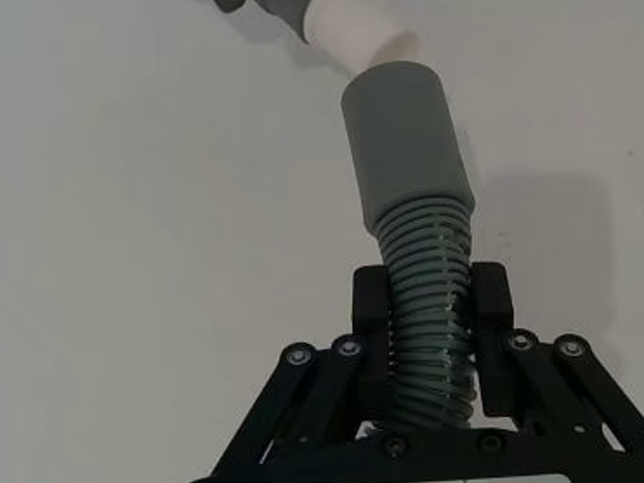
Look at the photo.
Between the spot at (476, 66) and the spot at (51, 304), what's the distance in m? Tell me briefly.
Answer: That's roughly 0.173 m.
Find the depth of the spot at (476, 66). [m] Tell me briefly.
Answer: Looks like 0.256 m.
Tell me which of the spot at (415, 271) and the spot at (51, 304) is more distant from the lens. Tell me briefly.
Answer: The spot at (51, 304) lies farther out.
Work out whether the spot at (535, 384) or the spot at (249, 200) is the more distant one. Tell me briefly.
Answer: The farther one is the spot at (249, 200).
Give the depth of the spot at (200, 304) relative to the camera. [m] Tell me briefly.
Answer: It's about 0.228 m away.
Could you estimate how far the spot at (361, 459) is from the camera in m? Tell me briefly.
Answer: 0.115 m or so.
